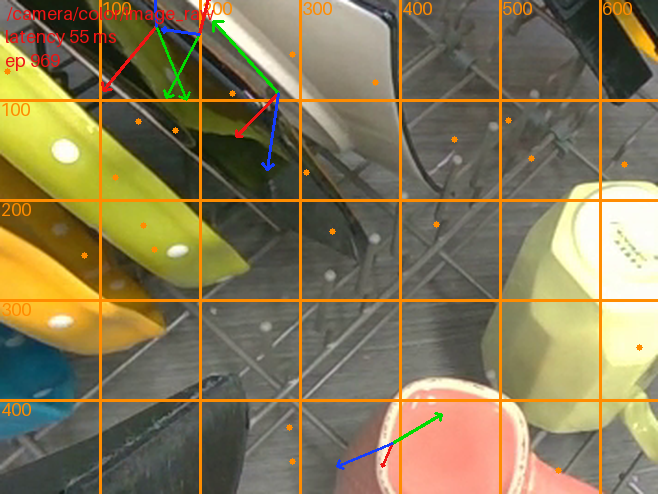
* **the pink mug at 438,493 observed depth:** 9.8 inches.
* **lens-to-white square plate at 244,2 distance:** 10.1 inches.
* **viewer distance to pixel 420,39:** 20.3 inches.
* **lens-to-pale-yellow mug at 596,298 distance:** 11.1 inches.
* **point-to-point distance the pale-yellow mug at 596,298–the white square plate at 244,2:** 6.1 inches.
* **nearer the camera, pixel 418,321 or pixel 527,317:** Pixel 527,317.
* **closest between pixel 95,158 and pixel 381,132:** Pixel 95,158.
